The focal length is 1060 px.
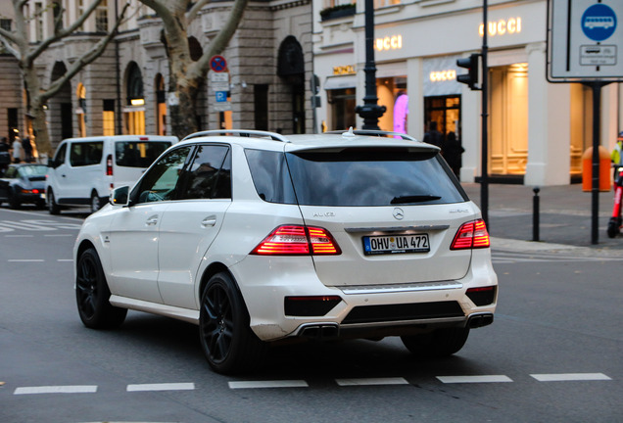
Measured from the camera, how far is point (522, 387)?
6.71 m

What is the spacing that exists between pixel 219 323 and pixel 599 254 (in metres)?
9.70

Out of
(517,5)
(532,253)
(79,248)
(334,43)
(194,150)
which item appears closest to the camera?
(194,150)

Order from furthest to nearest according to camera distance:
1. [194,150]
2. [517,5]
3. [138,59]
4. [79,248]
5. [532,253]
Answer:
[138,59] > [517,5] > [532,253] > [79,248] > [194,150]

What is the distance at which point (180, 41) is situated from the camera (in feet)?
88.5

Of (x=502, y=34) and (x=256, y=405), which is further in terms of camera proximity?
(x=502, y=34)

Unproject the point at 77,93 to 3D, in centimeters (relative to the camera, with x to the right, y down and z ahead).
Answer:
(-1289, -652, 5875)

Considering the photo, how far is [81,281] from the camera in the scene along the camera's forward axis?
9.22m

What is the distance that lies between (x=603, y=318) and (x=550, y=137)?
1887 cm

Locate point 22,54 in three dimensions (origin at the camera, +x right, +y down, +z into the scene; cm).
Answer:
(-1212, -658, 4456)

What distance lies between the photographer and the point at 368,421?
576 centimetres

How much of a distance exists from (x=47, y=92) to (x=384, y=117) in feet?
53.2

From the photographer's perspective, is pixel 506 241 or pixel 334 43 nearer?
pixel 506 241

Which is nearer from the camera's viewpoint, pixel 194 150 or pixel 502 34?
pixel 194 150

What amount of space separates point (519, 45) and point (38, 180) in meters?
13.6

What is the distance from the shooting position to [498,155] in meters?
30.2

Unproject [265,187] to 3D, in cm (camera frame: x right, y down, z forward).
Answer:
(-29, -15, 683)

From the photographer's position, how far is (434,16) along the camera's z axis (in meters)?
31.8

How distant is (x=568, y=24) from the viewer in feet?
55.7

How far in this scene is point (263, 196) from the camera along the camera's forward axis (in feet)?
22.3

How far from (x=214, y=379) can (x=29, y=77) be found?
4021 centimetres

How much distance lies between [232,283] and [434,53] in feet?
85.5

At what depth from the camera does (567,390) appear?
663 centimetres
